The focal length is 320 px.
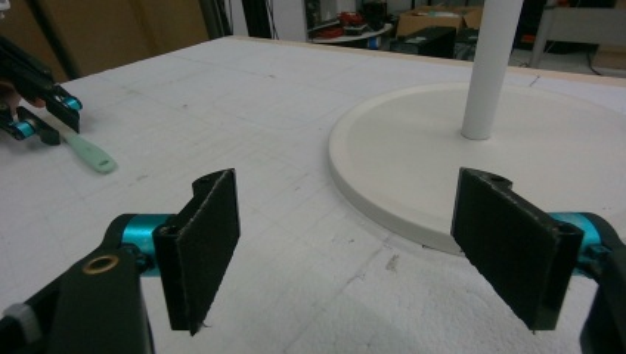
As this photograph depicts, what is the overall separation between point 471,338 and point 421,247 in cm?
4.8

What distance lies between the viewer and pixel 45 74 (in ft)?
1.08

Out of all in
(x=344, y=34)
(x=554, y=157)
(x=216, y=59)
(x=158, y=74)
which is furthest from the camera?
(x=344, y=34)

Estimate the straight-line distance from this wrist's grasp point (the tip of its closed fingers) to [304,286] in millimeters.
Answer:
62

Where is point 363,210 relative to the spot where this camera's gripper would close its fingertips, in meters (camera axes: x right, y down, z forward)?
(0.021, 0.013, 0.074)

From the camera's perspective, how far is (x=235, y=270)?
0.538 feet

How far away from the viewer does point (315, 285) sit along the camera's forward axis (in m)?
0.15

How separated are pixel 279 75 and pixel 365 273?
328mm

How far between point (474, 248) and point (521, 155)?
5.62 inches

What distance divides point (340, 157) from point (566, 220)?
0.15m

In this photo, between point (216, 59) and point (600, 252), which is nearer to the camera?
point (600, 252)

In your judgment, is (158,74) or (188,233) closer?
(188,233)

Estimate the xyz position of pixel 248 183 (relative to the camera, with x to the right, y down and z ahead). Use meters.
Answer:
(-0.045, 0.005, 0.226)

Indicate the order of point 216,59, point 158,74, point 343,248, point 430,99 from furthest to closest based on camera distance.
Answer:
point 216,59 > point 158,74 > point 430,99 > point 343,248

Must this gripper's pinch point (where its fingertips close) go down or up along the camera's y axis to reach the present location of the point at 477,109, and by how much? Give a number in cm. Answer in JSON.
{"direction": "up", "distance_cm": 5.1}

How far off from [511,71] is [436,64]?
8.3 cm

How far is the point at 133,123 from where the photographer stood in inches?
13.54

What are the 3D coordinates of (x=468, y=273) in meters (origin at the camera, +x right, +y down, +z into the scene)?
(0.072, 0.045, 0.147)

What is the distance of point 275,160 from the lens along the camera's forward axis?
0.815 feet

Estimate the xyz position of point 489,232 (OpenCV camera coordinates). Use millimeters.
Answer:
(46, 14, 83)

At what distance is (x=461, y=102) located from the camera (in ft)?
0.89

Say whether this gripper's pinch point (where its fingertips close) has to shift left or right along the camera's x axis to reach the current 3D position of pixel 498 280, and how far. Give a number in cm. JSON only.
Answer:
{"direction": "right", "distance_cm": 3.8}

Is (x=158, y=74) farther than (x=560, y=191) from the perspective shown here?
Yes

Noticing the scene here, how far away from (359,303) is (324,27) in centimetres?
256.9

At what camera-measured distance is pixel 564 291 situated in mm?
65

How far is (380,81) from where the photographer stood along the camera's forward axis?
0.36 metres

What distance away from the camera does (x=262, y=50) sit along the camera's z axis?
0.55 metres
